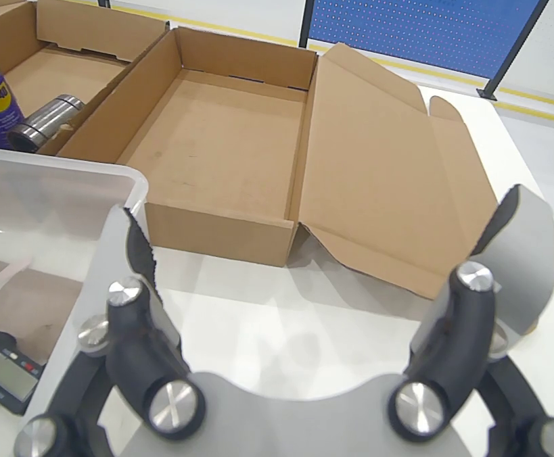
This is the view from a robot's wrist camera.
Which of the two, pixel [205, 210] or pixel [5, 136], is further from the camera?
Pixel [5, 136]
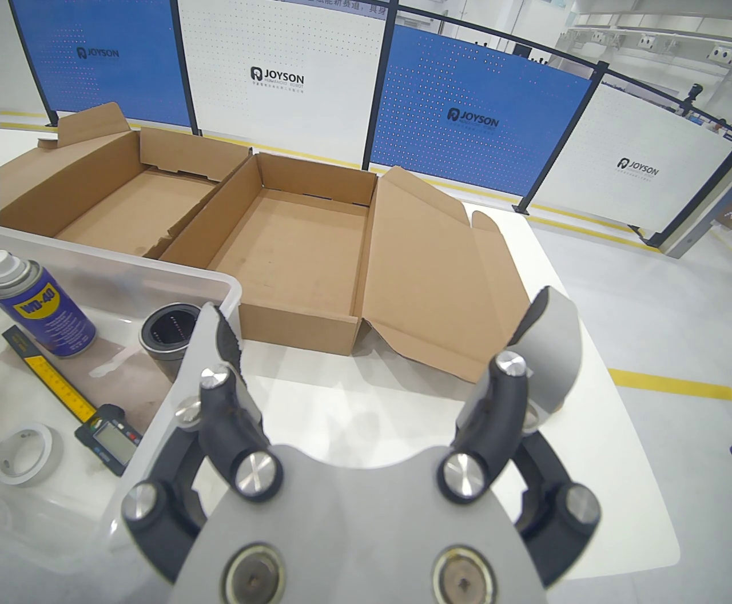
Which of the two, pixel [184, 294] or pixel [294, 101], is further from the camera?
Pixel [294, 101]
